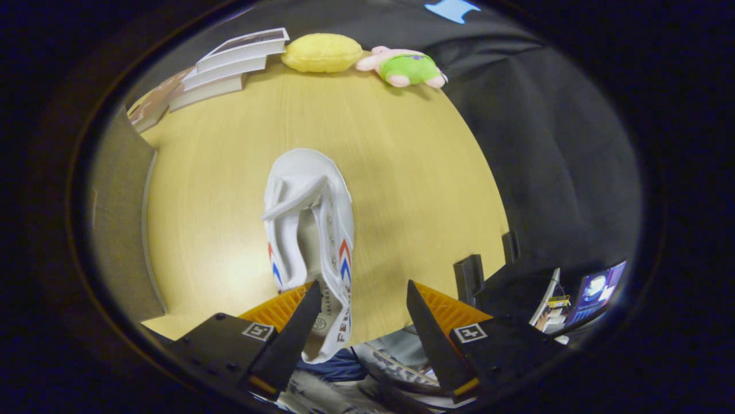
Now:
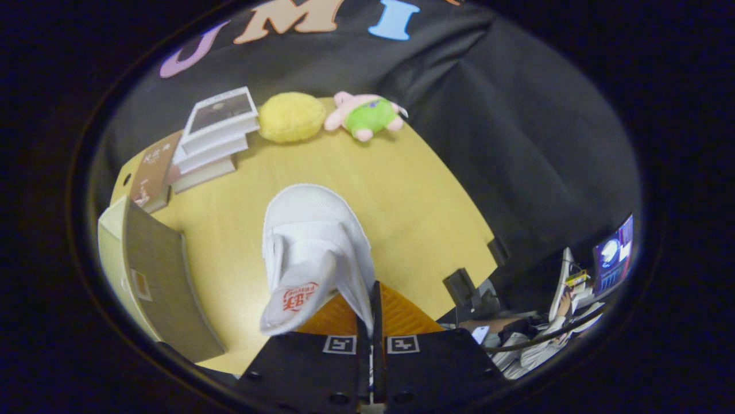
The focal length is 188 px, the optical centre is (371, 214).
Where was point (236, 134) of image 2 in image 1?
[258, 55]
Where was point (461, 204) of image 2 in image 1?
[485, 184]
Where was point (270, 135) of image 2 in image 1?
[293, 61]
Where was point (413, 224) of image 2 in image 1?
[434, 189]
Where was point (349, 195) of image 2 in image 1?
[368, 136]
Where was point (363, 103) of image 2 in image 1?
[406, 54]
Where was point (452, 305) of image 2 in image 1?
[454, 296]
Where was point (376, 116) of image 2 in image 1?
[417, 67]
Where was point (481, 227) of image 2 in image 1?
[500, 216]
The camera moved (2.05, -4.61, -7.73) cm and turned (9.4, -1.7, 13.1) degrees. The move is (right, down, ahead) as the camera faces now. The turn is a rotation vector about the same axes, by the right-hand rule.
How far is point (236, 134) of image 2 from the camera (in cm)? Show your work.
Match in image 1: (258, 55)
Lens distortion: too large to triangulate
Depth ≈ 27.4 cm
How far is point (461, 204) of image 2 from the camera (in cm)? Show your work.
Match in image 1: (485, 184)
Lens distortion: too large to triangulate
Depth ≈ 45.7 cm
